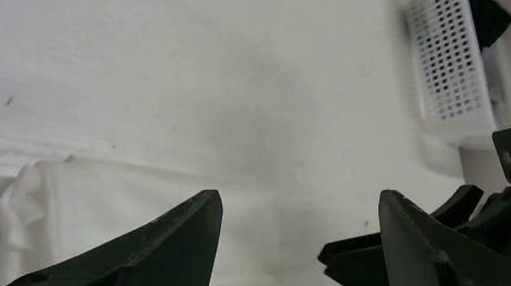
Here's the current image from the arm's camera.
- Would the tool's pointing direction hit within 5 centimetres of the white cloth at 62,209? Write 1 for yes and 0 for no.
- 0
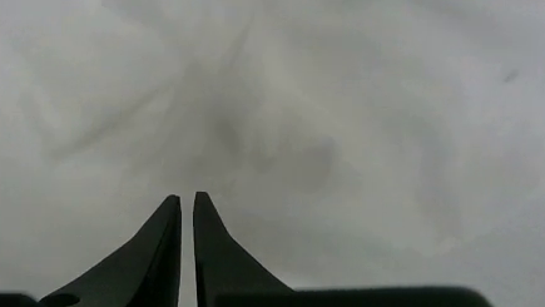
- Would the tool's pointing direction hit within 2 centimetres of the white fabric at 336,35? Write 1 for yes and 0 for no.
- 0
